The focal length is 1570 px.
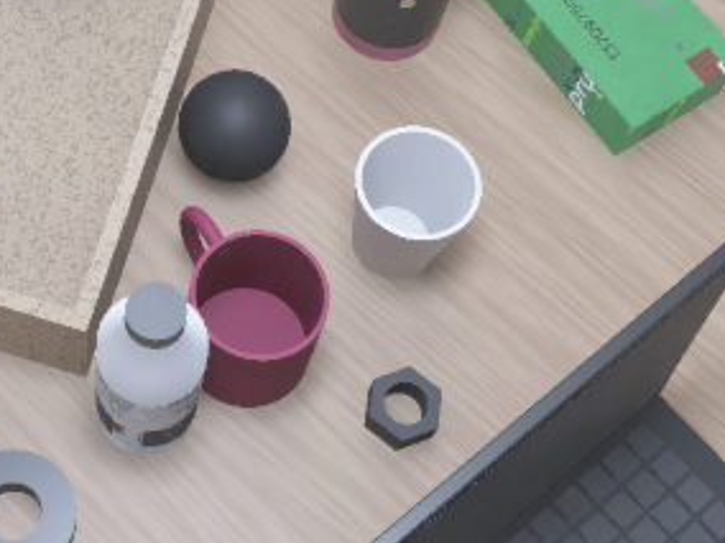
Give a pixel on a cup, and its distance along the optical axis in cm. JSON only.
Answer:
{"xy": [412, 200], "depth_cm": 94.2}

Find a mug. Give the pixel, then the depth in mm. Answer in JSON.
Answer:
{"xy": [254, 309], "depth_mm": 912}

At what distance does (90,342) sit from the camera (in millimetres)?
853

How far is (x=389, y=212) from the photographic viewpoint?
3.117ft

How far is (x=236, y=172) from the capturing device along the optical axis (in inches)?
35.65

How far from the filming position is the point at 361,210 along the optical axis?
87.2 cm

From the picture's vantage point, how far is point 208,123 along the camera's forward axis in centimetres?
89.2

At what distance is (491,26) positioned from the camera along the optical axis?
1.017m

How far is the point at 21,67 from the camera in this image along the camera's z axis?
37.42 inches
